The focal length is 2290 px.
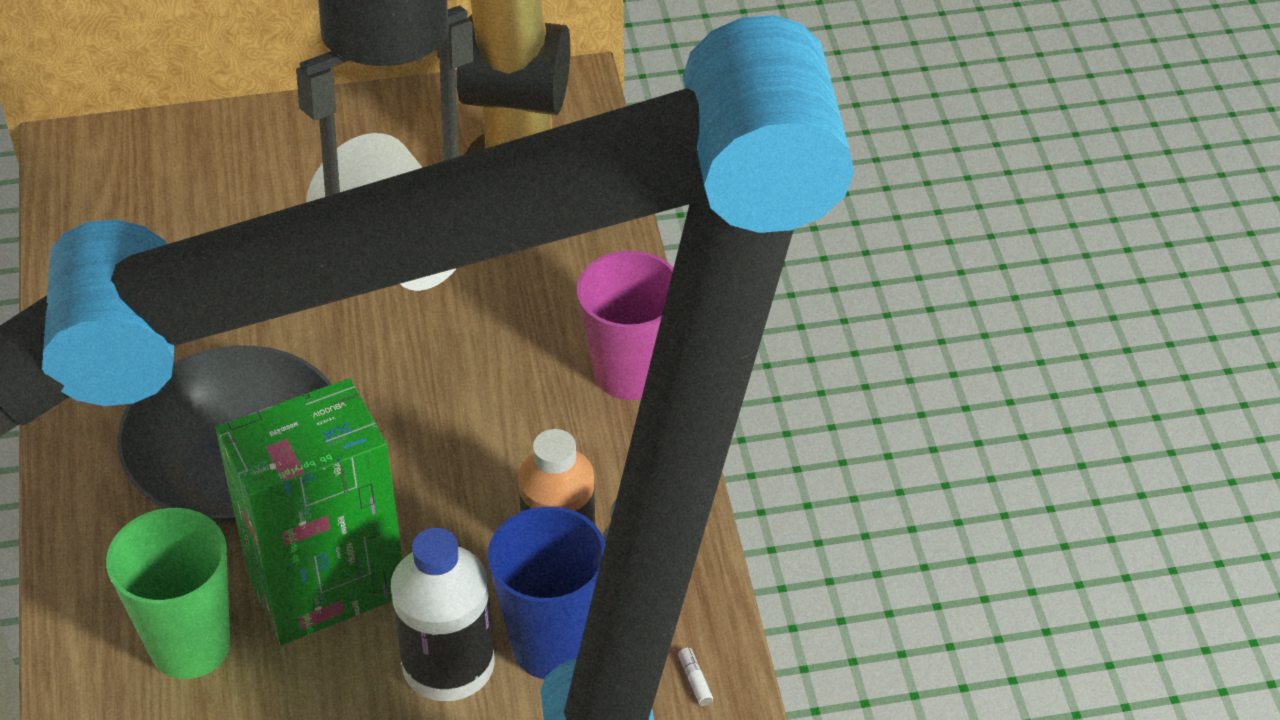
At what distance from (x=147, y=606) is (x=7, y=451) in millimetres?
1413

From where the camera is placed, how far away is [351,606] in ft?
5.377

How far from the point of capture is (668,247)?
3.100 m

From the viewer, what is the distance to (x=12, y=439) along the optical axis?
2.879 meters

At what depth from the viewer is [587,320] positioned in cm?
172.7

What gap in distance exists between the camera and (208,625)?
1.572 metres

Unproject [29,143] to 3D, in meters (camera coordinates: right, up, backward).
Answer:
(-0.528, 0.187, -1.982)

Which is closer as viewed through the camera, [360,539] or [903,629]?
[360,539]

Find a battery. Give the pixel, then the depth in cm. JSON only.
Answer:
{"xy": [695, 676], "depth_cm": 160.3}

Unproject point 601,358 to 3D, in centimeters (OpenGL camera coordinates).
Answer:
(-2.9, 0.1, -175.3)

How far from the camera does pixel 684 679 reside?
161.3cm

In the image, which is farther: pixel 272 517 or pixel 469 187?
pixel 272 517

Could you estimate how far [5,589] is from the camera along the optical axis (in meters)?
2.725

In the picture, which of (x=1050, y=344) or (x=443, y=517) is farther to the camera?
(x=1050, y=344)

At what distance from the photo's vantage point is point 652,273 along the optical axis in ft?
5.785

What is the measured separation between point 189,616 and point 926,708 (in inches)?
49.43

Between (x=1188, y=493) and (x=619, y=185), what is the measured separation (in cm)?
191.5
